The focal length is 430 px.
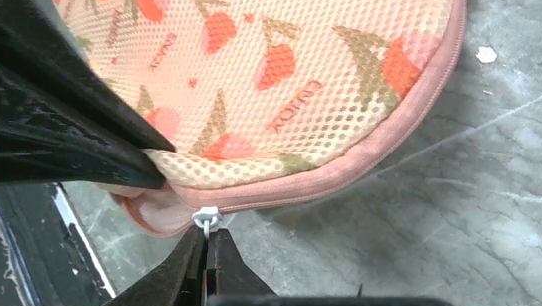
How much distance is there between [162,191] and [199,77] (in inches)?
2.30

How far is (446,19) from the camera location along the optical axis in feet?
0.474

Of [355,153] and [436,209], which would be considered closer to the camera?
[355,153]

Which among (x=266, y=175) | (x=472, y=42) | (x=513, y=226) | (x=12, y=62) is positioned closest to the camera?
(x=12, y=62)

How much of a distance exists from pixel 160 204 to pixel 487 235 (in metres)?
0.127

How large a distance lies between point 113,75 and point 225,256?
5.78 inches

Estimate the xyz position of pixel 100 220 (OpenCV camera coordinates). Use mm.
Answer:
(-113, 45, 273)

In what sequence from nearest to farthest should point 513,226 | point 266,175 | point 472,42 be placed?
point 266,175, point 513,226, point 472,42

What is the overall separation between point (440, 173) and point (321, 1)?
8.6 centimetres

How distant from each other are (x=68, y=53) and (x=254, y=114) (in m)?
0.068

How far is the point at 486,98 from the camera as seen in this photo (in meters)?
0.190

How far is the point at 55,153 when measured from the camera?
12.8cm

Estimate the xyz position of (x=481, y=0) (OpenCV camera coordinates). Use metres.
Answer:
(0.091, -0.066, 0.202)

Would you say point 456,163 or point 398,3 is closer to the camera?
point 398,3

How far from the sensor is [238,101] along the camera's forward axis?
6.62 inches

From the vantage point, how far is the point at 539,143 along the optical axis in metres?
0.177

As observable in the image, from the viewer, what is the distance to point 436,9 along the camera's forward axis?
0.147 meters

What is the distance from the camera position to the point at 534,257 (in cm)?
16.7

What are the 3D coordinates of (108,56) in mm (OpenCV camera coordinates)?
(-86, -51, 225)

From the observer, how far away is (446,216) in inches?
7.24

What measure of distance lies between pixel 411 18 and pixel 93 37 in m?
0.168

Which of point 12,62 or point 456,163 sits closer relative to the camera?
point 12,62

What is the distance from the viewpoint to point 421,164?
194mm
